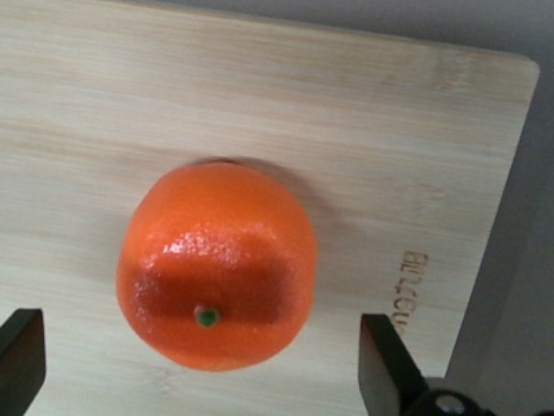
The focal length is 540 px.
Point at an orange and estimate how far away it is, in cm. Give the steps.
Location: (214, 275)
Edge pixels: (200, 367), (235, 163)
Size in pixels = √((235 − 200)² + (367 − 163)²) = 207 px
Real size ≈ 7.4 cm
Depth = focal length × real size ÷ size in pixels = 540 × 7.4 ÷ 207 = 19.3 cm
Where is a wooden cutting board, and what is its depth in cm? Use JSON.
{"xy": [40, 107], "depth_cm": 22.1}
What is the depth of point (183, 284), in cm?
17.9
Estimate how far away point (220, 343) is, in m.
0.184
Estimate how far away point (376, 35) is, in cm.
20.2
